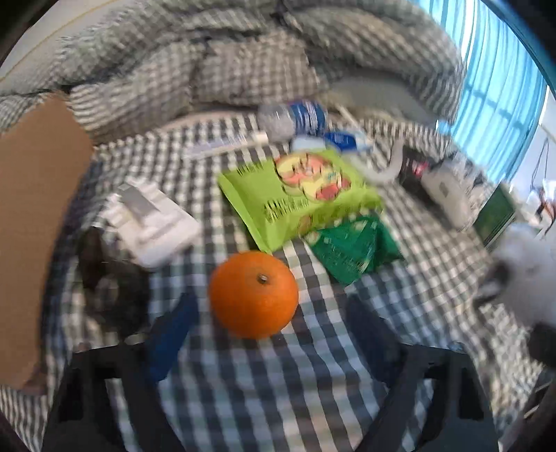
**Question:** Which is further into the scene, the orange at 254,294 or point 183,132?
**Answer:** Point 183,132

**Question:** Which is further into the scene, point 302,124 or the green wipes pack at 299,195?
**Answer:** Point 302,124

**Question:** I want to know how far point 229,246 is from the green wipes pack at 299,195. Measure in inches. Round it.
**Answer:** 3 inches

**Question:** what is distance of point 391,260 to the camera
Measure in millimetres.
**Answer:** 158 millimetres

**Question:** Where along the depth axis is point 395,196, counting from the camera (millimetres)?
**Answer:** 225 millimetres

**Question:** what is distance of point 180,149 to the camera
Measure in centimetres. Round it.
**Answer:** 25 centimetres

